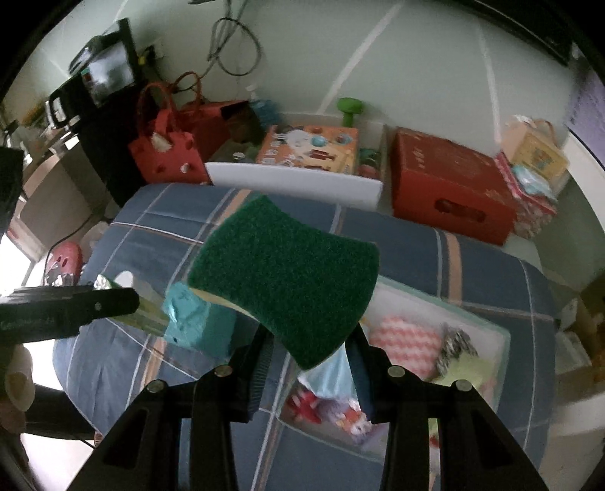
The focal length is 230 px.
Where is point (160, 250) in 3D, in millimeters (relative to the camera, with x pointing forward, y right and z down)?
(394, -288, -31)

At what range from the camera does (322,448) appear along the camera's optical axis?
0.230m

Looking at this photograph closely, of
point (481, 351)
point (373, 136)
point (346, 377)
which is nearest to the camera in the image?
point (346, 377)

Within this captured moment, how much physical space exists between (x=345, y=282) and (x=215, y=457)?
0.300 feet

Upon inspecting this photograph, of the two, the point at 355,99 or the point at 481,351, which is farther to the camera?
the point at 355,99

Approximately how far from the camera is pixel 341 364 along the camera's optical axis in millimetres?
249

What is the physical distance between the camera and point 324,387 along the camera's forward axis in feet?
0.785

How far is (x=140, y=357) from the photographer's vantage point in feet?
0.952

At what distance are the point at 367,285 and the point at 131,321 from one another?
163 millimetres

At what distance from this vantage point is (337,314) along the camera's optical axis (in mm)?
104

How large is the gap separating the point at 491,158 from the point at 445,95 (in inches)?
9.98

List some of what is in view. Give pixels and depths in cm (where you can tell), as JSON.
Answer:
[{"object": "pink-and-white zigzag cloth", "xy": [408, 336], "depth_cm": 26.8}, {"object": "pale shallow tray", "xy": [507, 340]}]

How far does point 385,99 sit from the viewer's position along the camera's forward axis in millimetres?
506

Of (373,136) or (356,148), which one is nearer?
(356,148)

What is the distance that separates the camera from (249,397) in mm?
71

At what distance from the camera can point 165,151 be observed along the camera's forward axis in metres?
0.486

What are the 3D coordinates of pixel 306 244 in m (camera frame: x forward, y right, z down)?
(0.123, 0.000, -0.012)

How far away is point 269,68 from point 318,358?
746 mm
